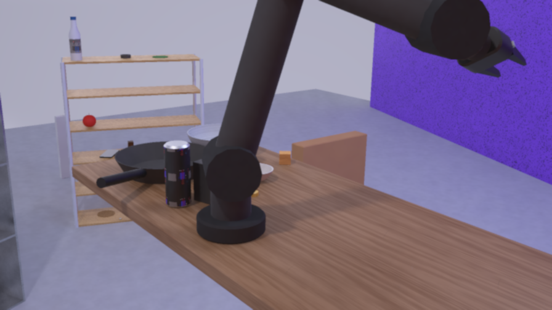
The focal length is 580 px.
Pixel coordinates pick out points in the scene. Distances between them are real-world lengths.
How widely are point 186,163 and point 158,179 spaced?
0.578ft

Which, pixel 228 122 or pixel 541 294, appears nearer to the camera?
pixel 541 294

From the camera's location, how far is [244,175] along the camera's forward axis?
1017mm

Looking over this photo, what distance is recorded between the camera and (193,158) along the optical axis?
59.35 inches

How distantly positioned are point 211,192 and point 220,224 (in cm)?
6.4

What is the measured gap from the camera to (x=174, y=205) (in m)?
1.198

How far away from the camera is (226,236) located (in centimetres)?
103.3

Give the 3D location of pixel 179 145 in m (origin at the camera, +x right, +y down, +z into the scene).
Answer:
(-0.195, -0.019, 1.172)

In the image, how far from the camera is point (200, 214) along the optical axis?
3.545 ft

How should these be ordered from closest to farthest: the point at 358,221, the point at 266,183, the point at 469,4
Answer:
the point at 469,4 → the point at 358,221 → the point at 266,183

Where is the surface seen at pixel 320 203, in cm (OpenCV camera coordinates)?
(9.6, 10.4, 124.4)

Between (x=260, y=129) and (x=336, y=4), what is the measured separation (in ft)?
0.820

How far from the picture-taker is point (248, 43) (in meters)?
0.992

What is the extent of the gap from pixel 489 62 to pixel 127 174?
0.755 meters

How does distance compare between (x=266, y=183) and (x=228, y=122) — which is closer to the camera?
(x=228, y=122)

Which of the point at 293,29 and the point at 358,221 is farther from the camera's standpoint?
the point at 358,221

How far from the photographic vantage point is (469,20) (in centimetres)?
88.8

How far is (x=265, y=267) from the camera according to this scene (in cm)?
95.8

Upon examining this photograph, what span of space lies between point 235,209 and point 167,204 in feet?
0.727

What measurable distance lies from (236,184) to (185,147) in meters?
0.203

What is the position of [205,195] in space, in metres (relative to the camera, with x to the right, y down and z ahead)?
(-0.149, 0.087, 1.226)

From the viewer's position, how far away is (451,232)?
3.627 feet

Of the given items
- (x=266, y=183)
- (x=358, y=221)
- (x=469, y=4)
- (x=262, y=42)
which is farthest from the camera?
(x=266, y=183)
